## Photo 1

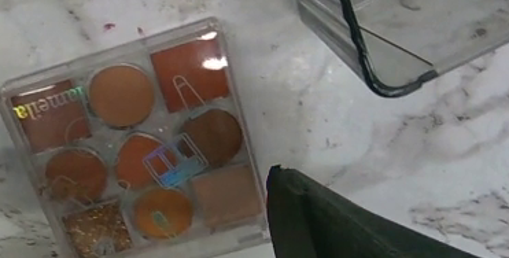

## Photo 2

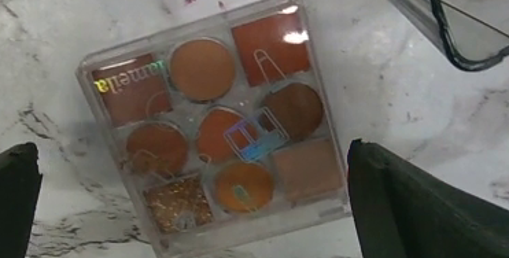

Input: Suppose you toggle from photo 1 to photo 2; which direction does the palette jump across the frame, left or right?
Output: right
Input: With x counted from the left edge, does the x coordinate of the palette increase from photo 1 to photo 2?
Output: yes
